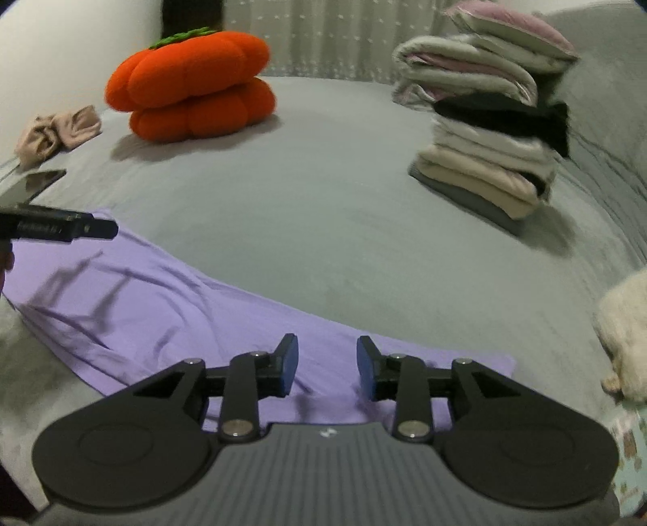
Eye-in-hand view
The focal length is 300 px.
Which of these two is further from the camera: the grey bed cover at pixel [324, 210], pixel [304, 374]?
The grey bed cover at pixel [324, 210].
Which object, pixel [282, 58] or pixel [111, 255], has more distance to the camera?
Pixel [282, 58].
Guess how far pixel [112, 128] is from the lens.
0.720 meters.
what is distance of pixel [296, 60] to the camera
2.072 meters.
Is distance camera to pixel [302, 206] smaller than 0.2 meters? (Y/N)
N.
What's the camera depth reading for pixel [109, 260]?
0.269 meters.
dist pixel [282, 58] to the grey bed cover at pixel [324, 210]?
2.444 meters.
